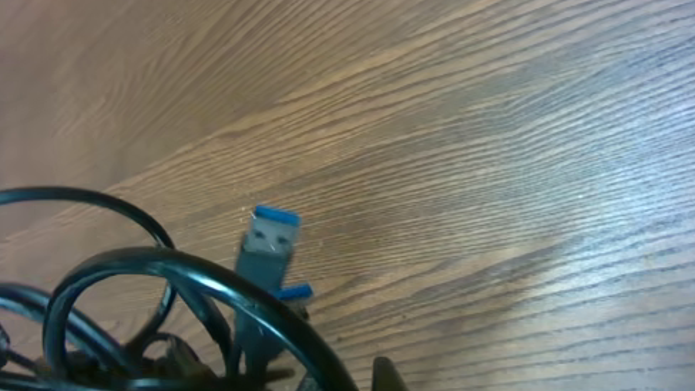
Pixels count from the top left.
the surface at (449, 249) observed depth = 0.306 metres.
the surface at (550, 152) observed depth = 0.272 metres.
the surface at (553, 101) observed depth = 0.273 metres.
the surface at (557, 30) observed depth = 0.275 metres.
